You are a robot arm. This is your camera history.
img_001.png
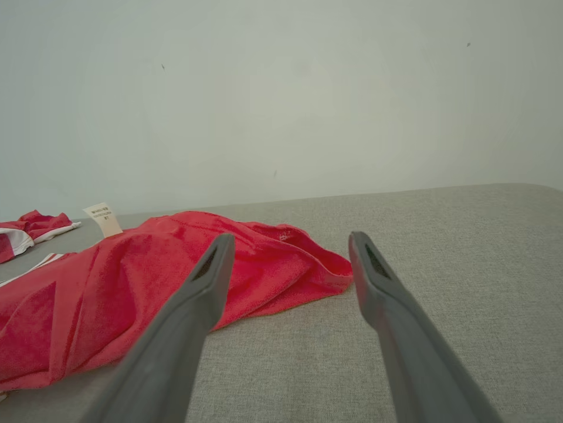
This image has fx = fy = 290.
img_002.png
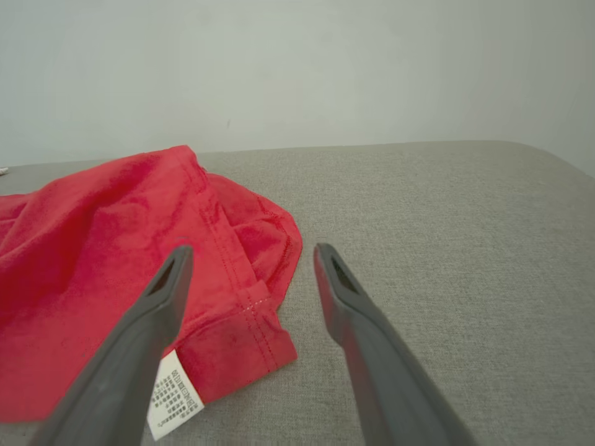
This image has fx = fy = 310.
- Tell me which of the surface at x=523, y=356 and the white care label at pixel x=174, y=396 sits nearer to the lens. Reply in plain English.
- It looks like the white care label at pixel x=174, y=396 is nearer.
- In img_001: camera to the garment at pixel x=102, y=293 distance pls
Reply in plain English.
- Looks like 237 millimeters.
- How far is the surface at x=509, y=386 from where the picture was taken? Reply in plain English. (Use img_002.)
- I'd say 159 millimeters.
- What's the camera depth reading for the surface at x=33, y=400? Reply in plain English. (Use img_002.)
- The camera is 147 millimeters from the surface at x=33, y=400.
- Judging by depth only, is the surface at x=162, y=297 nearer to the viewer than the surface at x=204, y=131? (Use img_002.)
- Yes
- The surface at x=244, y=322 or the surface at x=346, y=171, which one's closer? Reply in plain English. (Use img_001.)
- The nearer one is the surface at x=244, y=322.
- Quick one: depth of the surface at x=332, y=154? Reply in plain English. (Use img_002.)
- Maybe 416 millimeters.
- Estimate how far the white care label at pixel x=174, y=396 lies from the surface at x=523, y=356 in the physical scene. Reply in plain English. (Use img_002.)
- approx 188 millimeters
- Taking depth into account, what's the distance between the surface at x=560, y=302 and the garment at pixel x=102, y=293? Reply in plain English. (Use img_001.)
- Just about 372 millimeters.
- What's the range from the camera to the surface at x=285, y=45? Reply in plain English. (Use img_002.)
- It's 541 millimeters away.
